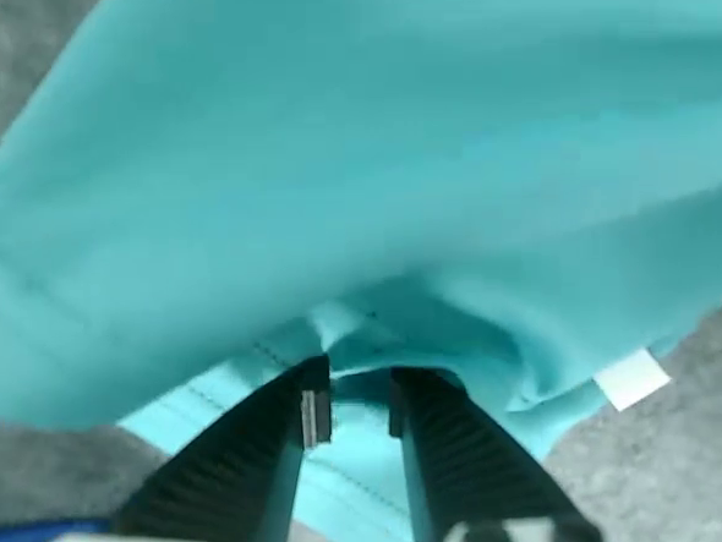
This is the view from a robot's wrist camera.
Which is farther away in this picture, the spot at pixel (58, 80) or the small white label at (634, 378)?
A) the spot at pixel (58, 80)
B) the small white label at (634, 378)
B) the small white label at (634, 378)
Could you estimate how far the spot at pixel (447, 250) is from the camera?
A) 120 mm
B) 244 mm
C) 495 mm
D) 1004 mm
A) 120 mm
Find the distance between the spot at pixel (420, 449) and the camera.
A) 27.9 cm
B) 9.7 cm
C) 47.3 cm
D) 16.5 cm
B) 9.7 cm
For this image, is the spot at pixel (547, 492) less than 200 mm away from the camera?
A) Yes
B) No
A) Yes
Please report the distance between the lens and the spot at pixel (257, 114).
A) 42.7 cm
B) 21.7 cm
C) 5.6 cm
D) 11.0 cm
D) 11.0 cm
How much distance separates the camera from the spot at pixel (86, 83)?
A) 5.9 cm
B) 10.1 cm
B) 10.1 cm
